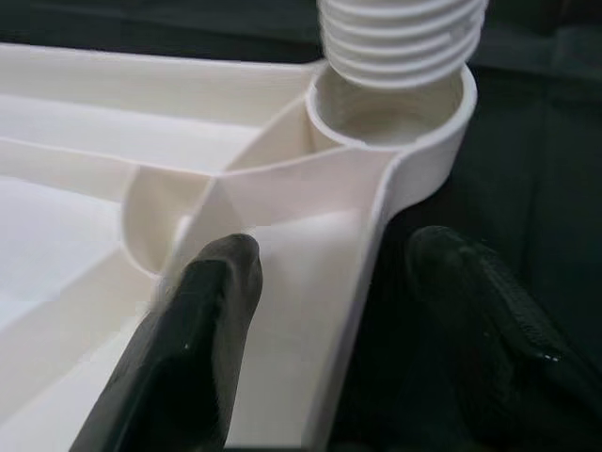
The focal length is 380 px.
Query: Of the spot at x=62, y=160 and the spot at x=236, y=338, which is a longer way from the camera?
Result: The spot at x=62, y=160, it's more distant.
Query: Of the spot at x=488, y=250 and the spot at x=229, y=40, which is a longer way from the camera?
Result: The spot at x=229, y=40, it's more distant.
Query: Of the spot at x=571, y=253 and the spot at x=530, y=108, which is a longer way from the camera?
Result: The spot at x=530, y=108, it's more distant.
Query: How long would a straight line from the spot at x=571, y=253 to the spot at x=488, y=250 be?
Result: Looks like 89 millimeters.
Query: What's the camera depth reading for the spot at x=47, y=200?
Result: It's roughly 188 millimeters from the lens.
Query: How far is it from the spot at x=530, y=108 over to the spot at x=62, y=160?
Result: Around 229 millimeters, point to point.
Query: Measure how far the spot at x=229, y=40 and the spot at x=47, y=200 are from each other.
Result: Just about 157 millimeters.
